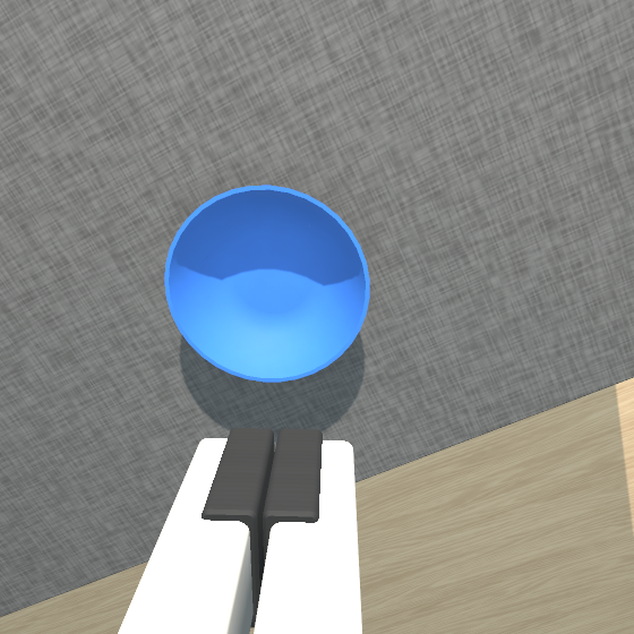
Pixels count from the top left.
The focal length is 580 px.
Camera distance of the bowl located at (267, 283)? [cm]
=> 44.0 centimetres
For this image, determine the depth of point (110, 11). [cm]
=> 38.3 centimetres
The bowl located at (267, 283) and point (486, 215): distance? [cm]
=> 16.9 centimetres
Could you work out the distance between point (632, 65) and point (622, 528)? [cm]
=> 156.8 centimetres
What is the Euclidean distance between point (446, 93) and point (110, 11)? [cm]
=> 23.1 centimetres
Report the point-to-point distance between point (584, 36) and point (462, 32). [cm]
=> 7.9 centimetres
